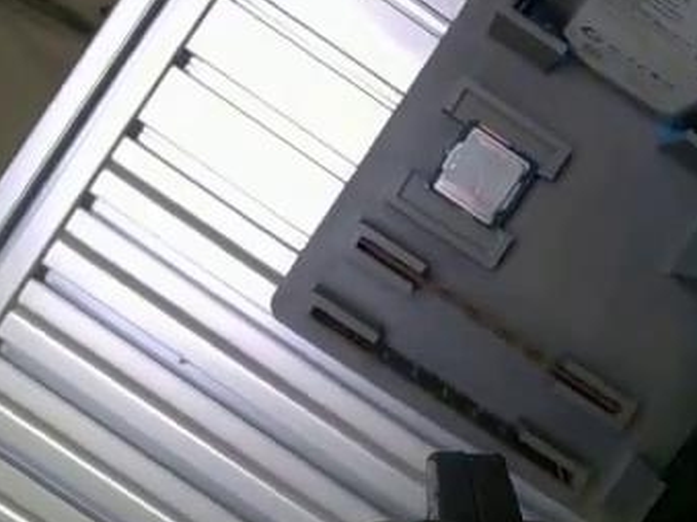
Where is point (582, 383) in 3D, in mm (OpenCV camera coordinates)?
(103, 53, 349)

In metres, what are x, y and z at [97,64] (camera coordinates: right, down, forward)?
(-0.113, -0.089, 0.377)

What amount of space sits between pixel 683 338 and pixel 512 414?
85mm

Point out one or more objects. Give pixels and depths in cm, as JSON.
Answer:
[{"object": "ram", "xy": [490, 333], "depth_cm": 36.5}, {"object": "CPU chip", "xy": [480, 177], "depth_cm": 35.1}]

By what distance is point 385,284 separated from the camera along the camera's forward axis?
14.29 inches

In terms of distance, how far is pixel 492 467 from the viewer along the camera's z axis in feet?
0.510

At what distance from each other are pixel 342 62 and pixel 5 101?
936 mm

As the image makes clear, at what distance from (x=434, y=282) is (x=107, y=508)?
187mm

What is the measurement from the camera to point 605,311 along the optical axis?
0.361 meters

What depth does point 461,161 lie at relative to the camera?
0.351 metres

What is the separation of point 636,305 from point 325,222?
0.477 ft

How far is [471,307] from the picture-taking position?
0.364 meters

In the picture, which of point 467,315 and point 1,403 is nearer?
point 467,315

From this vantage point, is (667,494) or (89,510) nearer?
(667,494)

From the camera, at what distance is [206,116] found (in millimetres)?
377

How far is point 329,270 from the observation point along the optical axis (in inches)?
14.47

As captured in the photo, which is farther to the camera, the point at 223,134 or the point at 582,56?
the point at 223,134

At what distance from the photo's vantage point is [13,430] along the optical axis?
0.391m
